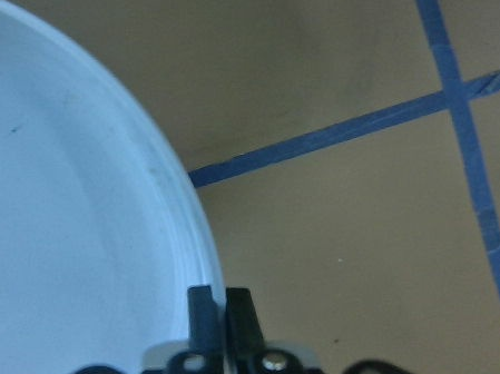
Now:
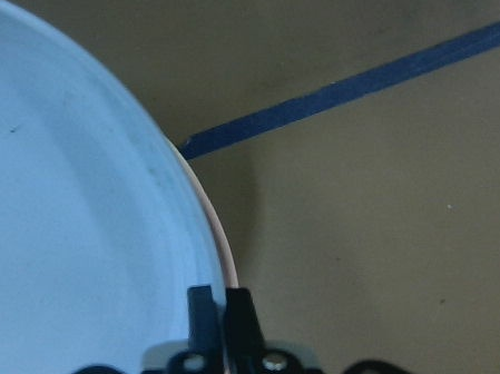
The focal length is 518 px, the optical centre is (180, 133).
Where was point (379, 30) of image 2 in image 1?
[279, 114]
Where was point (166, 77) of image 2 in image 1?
hidden
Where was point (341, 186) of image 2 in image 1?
[249, 239]
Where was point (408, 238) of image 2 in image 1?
[304, 285]
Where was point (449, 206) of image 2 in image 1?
[338, 260]
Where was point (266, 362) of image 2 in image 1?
on the gripper
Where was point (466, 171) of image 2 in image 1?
[352, 232]
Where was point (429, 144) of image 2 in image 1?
[321, 207]
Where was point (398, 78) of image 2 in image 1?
[295, 153]
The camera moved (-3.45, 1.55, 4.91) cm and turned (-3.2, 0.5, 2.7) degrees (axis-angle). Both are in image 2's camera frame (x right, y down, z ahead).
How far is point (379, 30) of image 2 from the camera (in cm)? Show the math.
In image 1: (279, 114)
Lens distortion: small
With the camera's turn undone = (279, 114) rotated by (3.2, -0.5, -2.7) degrees = (273, 80)
Disparity in x = 273 - 379 = -106 px
Pixels from centre = 273 - 180 = 93 px
Depth = (focal length * move right - pixels from centre * move ahead) / disparity = (518 * (-3.45) - 93 * 4.91) / (-106) = (-1787.1 - 456.63) / (-106) = -2243.73 / (-106) = 21.2 cm
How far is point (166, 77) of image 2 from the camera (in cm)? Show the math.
In image 1: hidden, so can't triangulate
Depth: about 21.9 cm
